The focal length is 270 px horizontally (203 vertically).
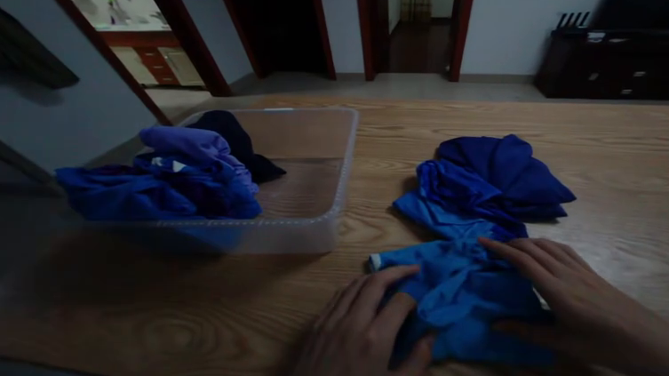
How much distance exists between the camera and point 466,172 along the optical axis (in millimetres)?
403

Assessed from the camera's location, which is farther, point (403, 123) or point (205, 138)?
point (403, 123)

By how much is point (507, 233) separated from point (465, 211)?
0.06 metres

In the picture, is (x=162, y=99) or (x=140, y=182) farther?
(x=162, y=99)

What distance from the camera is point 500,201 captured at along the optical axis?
0.38 m

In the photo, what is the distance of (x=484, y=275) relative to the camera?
28.9 cm

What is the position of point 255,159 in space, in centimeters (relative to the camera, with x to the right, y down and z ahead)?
(-14.6, -7.8, 55.9)

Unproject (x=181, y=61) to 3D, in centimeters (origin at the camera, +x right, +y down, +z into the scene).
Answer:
(-148.0, -164.3, 267.8)

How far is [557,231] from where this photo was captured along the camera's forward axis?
37.4cm

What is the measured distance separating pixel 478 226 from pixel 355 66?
2616 millimetres

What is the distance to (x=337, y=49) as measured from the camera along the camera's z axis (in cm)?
232.2

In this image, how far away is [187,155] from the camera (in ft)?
1.27

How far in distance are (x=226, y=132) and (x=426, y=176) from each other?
35.8cm

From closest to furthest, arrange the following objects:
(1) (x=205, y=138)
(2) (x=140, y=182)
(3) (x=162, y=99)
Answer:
(2) (x=140, y=182), (1) (x=205, y=138), (3) (x=162, y=99)

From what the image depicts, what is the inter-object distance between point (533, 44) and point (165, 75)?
12.084 feet

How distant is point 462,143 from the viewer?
48.6 centimetres

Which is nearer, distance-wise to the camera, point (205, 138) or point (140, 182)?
point (140, 182)

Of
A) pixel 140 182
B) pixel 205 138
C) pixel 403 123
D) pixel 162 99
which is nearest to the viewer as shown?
pixel 140 182

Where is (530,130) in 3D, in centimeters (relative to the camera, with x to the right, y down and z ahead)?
(46.4, -17.3, 55.6)

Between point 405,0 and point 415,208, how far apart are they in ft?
22.67

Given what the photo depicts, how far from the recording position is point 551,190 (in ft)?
1.18

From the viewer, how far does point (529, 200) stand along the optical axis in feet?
1.17

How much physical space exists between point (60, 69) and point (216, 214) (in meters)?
1.90
